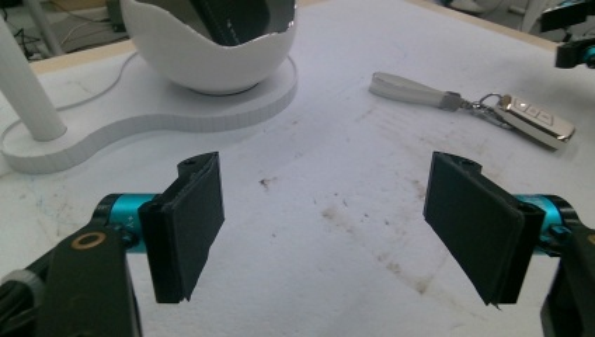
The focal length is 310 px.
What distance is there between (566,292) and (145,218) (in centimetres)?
9.5

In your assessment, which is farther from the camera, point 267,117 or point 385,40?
point 385,40

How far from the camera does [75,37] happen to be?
1714 millimetres

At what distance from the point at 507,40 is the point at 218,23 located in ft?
1.516

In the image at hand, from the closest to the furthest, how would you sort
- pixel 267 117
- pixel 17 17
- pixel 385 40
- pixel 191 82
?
1. pixel 191 82
2. pixel 267 117
3. pixel 385 40
4. pixel 17 17

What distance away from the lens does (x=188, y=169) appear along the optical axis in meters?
0.092

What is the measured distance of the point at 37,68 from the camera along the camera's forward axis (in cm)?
32.2

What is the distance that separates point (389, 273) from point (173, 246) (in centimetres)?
13.9

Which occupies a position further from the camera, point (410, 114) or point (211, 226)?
point (410, 114)

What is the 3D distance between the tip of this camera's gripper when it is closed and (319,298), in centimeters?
7.9

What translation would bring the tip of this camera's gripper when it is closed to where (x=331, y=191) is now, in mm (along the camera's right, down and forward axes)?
(14, 9, 103)

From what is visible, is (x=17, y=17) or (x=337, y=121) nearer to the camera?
(x=337, y=121)

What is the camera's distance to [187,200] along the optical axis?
0.079 metres

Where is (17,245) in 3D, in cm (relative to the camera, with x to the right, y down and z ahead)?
(-15.7, 4.3, 17.0)

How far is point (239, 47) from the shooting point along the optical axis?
0.698 ft

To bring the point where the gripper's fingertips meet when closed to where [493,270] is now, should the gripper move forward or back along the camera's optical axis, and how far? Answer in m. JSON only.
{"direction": "back", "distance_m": 0.038}

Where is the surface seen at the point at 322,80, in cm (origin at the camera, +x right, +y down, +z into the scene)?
(2.6, -9.4, 32.6)

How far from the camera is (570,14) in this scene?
32.7 centimetres

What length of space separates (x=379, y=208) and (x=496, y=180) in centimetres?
10.6

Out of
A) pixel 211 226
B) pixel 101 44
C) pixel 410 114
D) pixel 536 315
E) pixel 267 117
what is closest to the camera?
pixel 211 226

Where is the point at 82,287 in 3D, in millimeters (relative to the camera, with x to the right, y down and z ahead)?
(-37, 20, 52)

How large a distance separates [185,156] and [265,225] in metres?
0.087

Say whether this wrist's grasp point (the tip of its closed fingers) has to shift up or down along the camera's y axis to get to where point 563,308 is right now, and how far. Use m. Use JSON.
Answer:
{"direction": "down", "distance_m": 0.023}

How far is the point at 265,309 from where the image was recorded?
15.6cm

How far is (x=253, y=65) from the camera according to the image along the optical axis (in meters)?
0.233

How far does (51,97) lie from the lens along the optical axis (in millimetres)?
268

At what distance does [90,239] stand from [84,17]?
2.444 m
